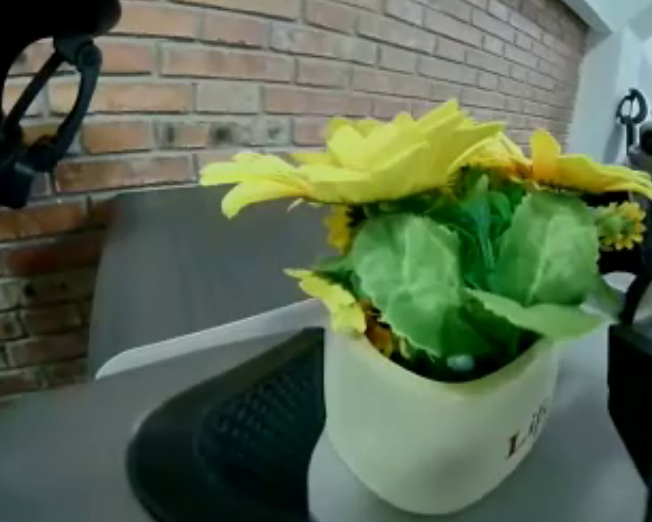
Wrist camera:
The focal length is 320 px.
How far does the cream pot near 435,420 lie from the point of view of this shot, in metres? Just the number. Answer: 0.108
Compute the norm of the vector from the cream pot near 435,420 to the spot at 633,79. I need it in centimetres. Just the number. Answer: 188.9
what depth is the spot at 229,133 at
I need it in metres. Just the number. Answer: 0.572
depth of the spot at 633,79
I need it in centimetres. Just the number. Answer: 91.1
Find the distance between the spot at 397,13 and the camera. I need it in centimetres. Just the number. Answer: 57.2
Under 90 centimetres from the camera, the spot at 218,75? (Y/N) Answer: Y.
